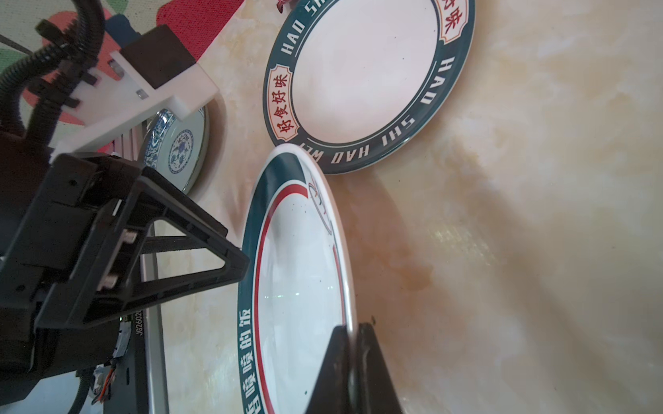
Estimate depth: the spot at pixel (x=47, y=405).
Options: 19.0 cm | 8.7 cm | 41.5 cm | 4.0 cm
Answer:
41.5 cm
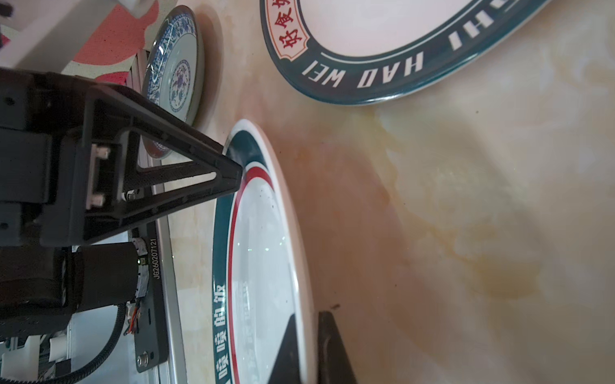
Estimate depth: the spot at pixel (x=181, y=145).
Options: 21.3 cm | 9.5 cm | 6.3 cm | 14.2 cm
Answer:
14.2 cm
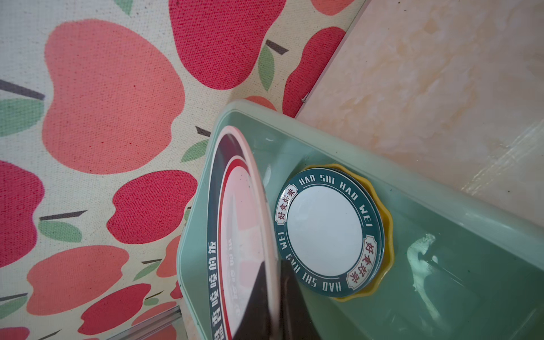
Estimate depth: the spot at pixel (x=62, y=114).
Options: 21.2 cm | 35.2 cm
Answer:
21.2 cm
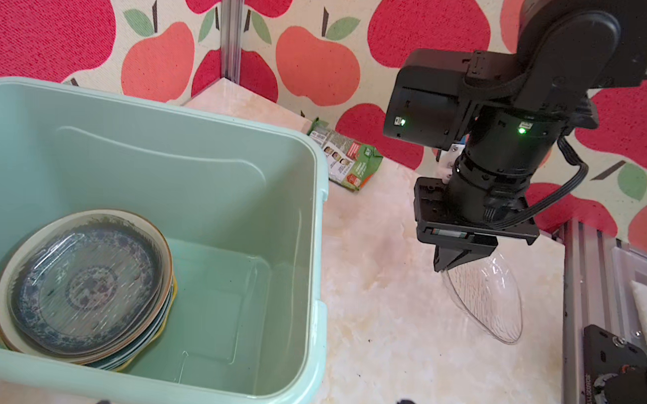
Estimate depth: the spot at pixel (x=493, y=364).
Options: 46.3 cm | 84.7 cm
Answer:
46.3 cm
